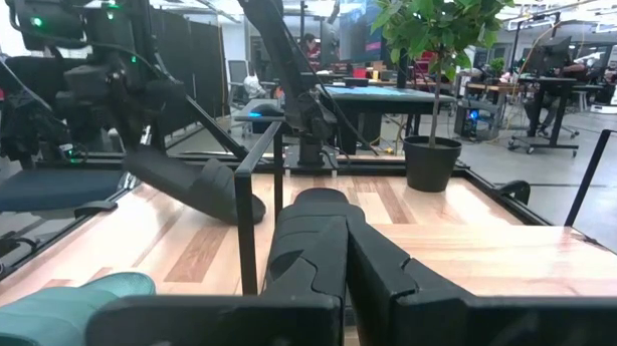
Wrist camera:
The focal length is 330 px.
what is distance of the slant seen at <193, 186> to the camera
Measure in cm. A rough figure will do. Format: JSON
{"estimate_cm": 50}
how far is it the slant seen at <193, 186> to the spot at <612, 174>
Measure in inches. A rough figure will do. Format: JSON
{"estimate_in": 162}
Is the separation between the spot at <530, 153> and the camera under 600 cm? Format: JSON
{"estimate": true}
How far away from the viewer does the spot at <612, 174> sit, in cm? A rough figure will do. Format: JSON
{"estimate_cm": 314}
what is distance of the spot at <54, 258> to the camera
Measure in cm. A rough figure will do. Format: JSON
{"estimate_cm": 43}
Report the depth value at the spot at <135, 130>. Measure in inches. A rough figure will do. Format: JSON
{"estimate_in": 20}
